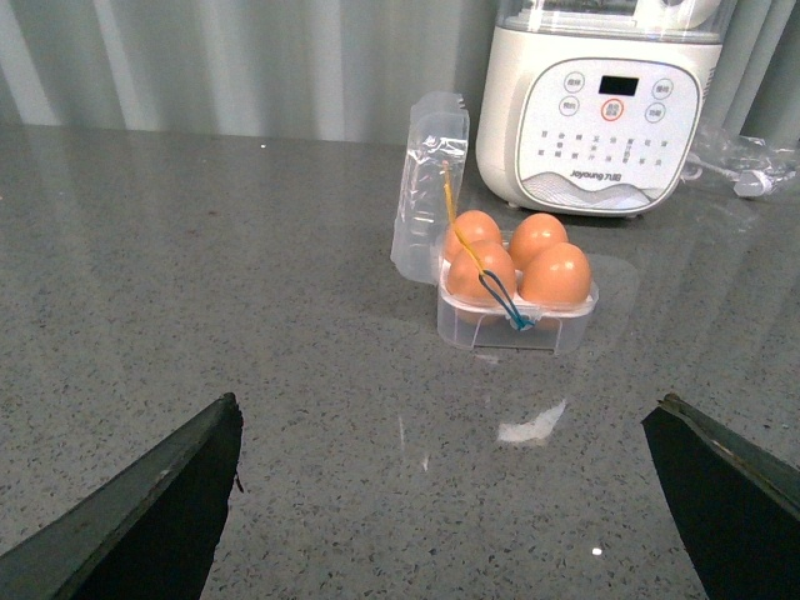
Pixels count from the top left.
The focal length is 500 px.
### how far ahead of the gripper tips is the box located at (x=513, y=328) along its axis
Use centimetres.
18.0 cm.

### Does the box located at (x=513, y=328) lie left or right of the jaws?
Right.

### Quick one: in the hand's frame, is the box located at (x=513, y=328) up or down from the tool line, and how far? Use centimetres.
9.4 cm down.

